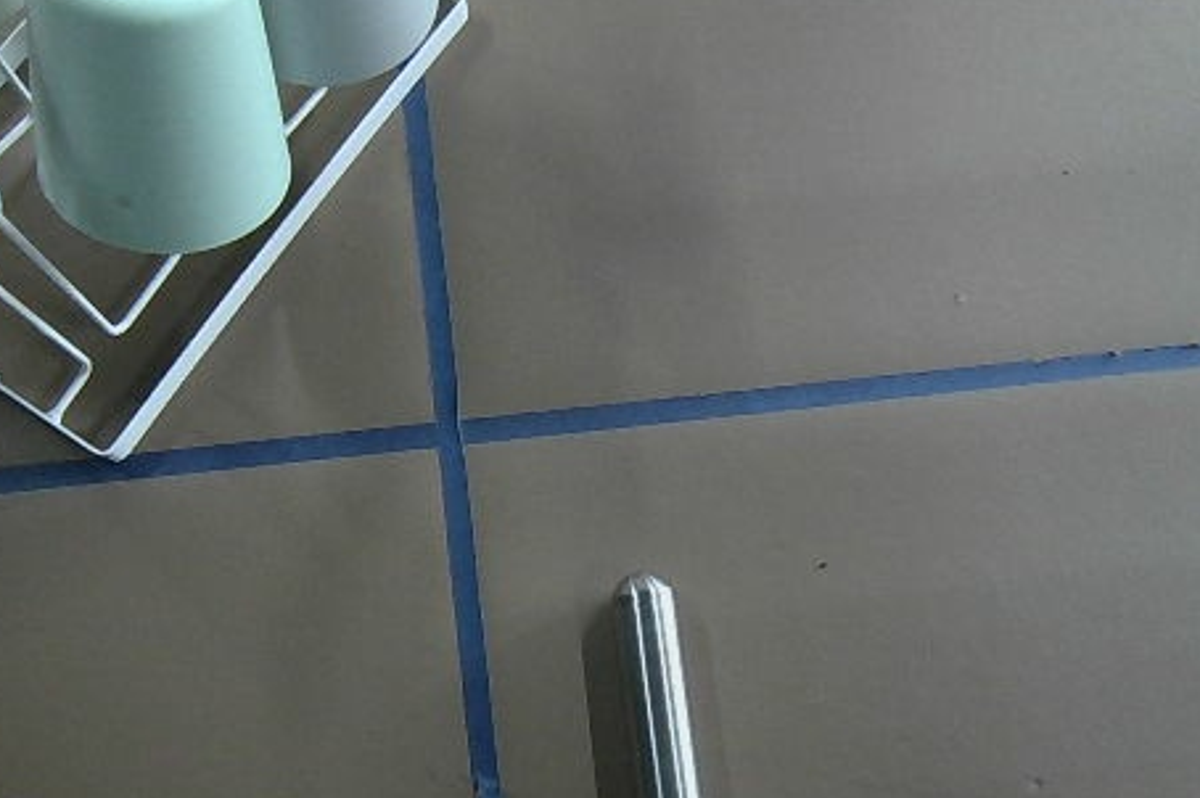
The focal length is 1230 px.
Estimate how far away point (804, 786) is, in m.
0.46
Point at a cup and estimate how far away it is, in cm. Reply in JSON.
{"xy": [157, 128], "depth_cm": 34.2}
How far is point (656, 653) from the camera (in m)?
0.44
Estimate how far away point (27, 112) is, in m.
0.47
